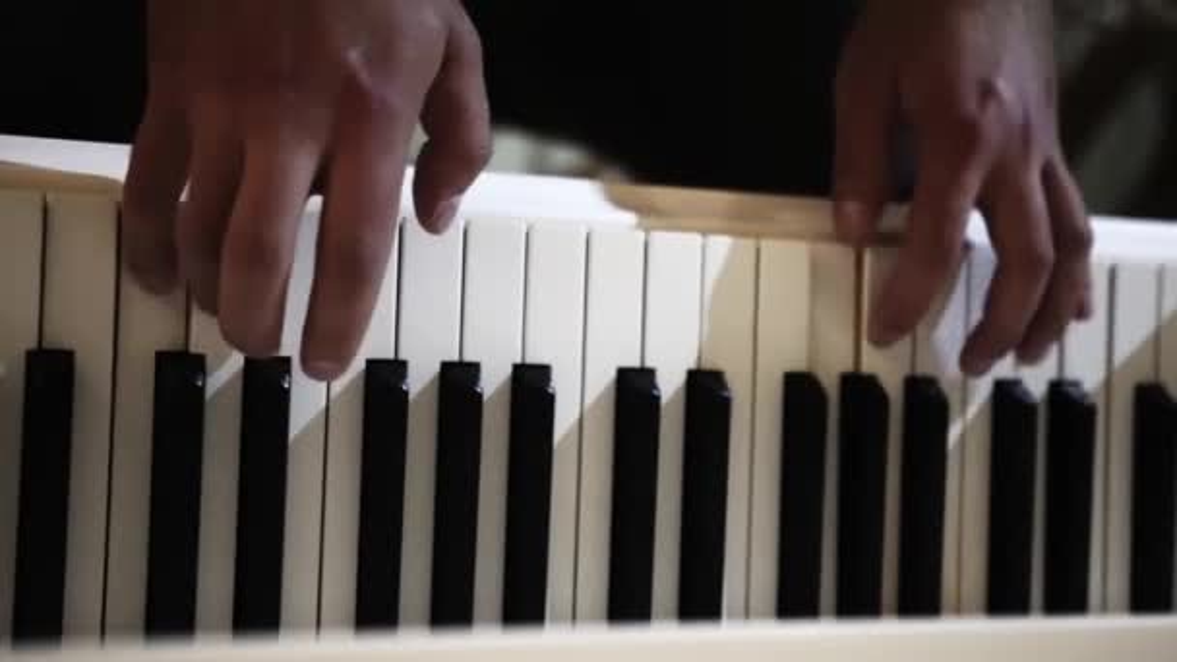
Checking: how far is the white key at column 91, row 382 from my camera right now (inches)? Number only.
24.4
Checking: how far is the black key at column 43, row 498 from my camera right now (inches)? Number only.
23.9
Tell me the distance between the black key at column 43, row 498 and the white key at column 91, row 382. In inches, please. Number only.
1.6
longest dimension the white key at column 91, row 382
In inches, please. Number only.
5.7
